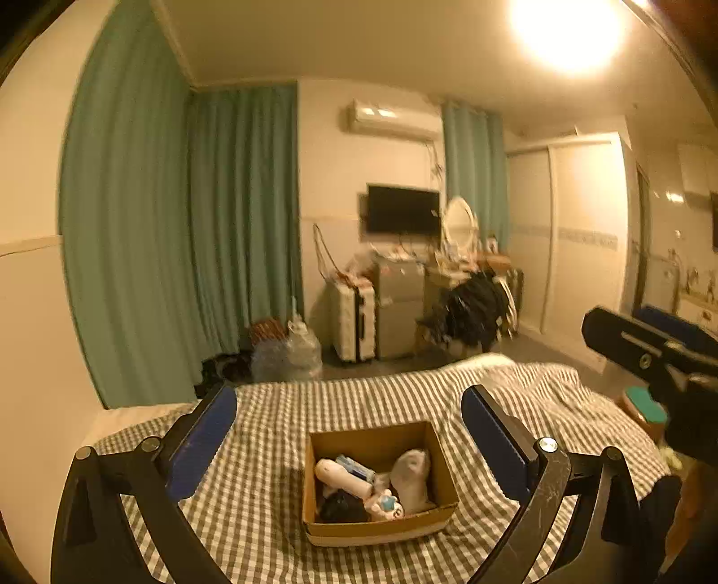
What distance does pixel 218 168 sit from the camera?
1.886m

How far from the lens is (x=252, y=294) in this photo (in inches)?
89.77

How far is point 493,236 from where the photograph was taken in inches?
103.41

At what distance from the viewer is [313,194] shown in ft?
7.065

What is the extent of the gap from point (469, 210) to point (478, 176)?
450 millimetres

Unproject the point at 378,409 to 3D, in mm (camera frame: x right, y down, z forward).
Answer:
(69, 232, 600)

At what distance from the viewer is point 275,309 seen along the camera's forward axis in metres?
2.390

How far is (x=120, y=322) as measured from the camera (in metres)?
0.856

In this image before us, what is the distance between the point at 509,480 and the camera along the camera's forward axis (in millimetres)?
63

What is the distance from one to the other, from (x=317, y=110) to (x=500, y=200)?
2.101 m

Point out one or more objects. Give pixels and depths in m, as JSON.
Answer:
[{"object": "cardboard box", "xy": [379, 526], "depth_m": 0.278}, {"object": "checked bed", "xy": [269, 449], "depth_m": 0.479}]

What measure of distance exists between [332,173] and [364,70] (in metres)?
1.022

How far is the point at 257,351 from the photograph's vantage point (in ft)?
6.381

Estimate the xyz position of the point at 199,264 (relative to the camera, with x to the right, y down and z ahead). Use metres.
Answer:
(-1.196, -0.352, 1.974)

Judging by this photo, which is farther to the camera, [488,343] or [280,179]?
[280,179]

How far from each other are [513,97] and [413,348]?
2.662 meters

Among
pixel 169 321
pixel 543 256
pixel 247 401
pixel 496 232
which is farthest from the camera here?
pixel 496 232

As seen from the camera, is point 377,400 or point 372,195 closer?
point 377,400
